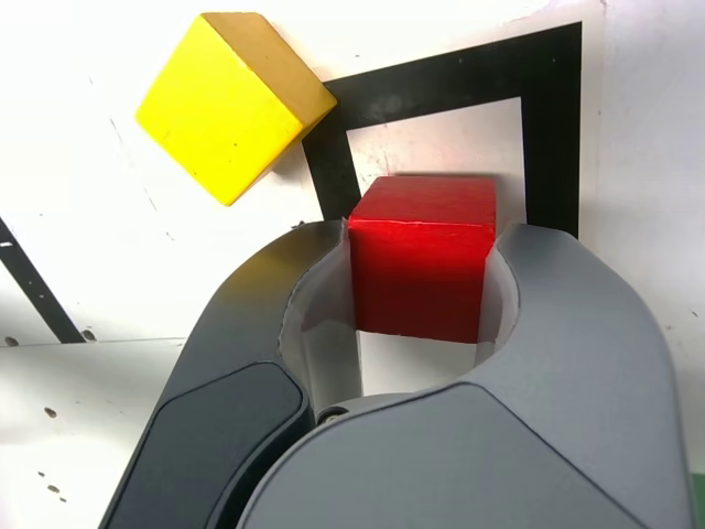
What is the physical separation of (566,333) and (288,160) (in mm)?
129

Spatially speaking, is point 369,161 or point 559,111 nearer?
point 559,111

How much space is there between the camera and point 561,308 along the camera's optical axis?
2.98 inches

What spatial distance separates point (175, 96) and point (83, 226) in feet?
0.399

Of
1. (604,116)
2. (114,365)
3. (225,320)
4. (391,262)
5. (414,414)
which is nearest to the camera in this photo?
(414,414)

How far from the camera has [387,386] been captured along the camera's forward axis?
22.4 centimetres

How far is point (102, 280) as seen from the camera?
22.7 cm

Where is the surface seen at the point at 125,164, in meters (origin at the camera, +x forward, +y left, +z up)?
(0.188, 0.098, 0.044)

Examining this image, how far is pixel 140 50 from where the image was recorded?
160 millimetres

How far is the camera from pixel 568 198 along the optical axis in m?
0.156

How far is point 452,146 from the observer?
6.11 inches

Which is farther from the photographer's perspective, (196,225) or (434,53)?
(196,225)

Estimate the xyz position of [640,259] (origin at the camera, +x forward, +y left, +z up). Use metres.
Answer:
(0.162, -0.111, 0.002)

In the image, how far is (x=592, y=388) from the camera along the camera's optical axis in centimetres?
6.1

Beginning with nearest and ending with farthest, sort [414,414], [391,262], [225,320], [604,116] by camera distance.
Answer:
1. [414,414]
2. [225,320]
3. [391,262]
4. [604,116]

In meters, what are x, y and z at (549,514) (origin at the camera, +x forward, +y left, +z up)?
(0.048, -0.023, -0.028)

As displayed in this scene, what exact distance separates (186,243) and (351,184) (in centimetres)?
8.7

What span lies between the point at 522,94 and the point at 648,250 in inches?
3.04

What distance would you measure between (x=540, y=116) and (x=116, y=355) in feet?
0.841

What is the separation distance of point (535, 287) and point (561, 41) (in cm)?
9.5

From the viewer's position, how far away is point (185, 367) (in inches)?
3.02

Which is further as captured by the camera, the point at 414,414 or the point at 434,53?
the point at 434,53

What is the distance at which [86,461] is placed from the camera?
33.4 centimetres
